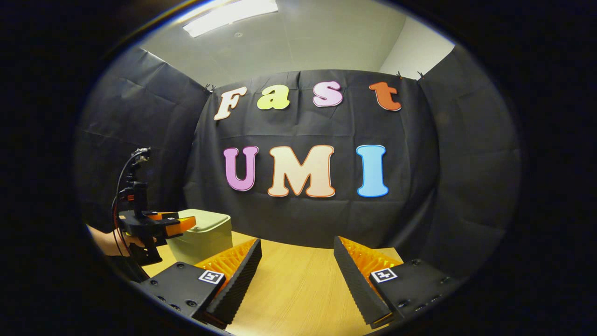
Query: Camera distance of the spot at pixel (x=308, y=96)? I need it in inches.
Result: 34.6
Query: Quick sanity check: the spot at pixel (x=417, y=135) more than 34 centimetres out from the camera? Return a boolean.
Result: true
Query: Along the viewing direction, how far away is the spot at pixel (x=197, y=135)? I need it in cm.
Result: 101.6
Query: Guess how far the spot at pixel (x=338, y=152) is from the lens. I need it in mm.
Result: 759
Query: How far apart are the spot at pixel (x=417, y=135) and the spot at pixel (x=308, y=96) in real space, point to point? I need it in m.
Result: 0.739
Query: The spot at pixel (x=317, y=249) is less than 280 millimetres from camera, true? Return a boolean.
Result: false
